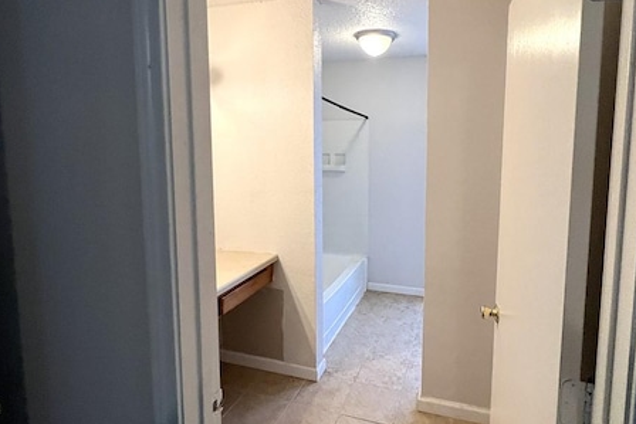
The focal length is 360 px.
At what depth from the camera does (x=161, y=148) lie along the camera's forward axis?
70 centimetres

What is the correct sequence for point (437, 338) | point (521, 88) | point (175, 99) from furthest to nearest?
point (437, 338) → point (521, 88) → point (175, 99)

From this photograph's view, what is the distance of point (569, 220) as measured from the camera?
0.59 m

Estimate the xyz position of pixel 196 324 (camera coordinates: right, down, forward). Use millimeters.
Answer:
(-248, 232, 815)

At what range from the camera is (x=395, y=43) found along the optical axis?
9.54ft

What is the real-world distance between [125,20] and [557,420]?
3.56 feet

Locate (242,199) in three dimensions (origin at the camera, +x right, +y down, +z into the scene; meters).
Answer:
(-0.47, -0.09, 2.40)

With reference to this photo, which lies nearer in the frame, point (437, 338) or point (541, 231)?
point (541, 231)

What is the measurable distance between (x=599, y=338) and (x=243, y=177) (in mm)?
2091

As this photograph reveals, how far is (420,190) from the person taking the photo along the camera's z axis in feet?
11.7

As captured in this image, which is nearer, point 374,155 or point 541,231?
point 541,231

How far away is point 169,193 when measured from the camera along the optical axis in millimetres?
716

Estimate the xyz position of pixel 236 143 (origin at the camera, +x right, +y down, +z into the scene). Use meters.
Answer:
(-0.50, -0.45, 2.35)

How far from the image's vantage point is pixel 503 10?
164cm

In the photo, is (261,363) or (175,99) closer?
(175,99)

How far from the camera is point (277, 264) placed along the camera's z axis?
93.9 inches

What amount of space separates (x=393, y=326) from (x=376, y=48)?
2.25 m

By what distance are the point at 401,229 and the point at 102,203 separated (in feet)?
10.6

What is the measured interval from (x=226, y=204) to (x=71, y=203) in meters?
1.65

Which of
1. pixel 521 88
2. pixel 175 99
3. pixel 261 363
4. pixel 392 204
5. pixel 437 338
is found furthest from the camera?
pixel 392 204

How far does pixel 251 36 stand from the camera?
2189 millimetres

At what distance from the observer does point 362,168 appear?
12.4 ft

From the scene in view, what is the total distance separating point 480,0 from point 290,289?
1978mm
